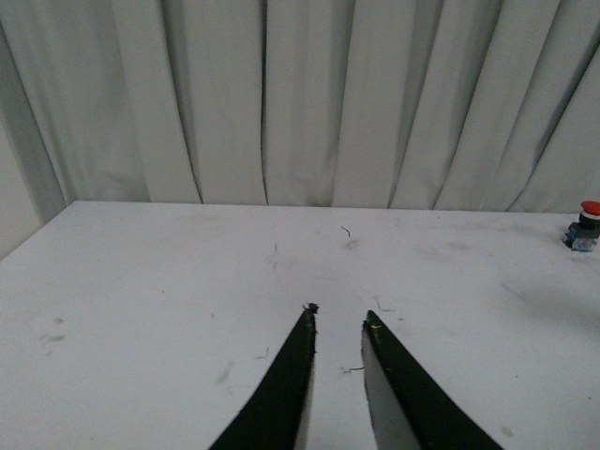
1. I'd like the distance from the camera to the bare white table @ (141, 309). Use a full sentence.
The bare white table @ (141, 309) is at a depth of 464 mm.
2. If I'm looking through this camera, how far away is the spot at (167, 241)? Use a full sentence.
From where the picture was taken, the spot at (167, 241) is about 592 mm away.
3. how far away is the spot at (323, 275) from the bare white table @ (141, 309)
Use a full sentence.
The actual distance between the bare white table @ (141, 309) and the spot at (323, 275) is close to 244 mm.
4. Which sits in front relative to the camera, the spot at (55, 258) or the spot at (191, 221)? Use a full sentence.
In this photo, of the spot at (55, 258) and the spot at (191, 221), the one closer to the camera is the spot at (55, 258).
5. Give the depth of the spot at (265, 265) relative to the camera. Use a full sentence.
The z-distance from the camera to the spot at (265, 265) is 547 mm.
